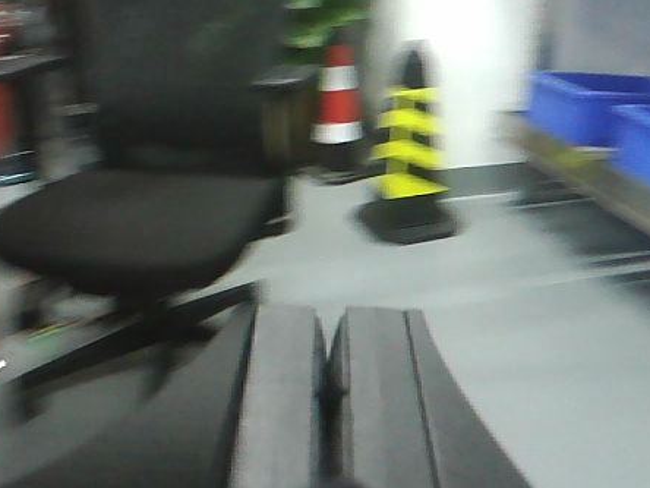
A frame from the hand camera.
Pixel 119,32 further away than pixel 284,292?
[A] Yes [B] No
B
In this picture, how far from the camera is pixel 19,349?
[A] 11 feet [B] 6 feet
B
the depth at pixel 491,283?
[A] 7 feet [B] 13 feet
A
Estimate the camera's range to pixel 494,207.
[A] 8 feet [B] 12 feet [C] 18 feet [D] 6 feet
A
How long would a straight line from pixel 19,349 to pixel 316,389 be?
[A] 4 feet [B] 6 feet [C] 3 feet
B
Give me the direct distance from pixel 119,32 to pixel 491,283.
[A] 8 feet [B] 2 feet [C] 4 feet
C
